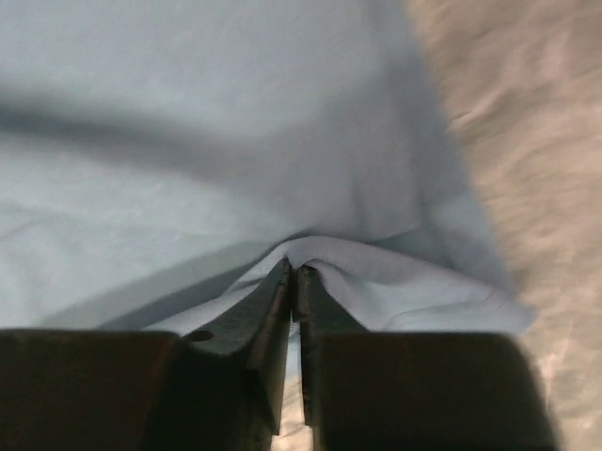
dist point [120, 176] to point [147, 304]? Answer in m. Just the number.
0.065
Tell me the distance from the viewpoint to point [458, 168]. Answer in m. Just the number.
0.158
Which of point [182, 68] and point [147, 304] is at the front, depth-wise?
point [182, 68]
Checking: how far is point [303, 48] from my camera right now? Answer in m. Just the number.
0.139
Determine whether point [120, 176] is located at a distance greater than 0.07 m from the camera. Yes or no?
yes
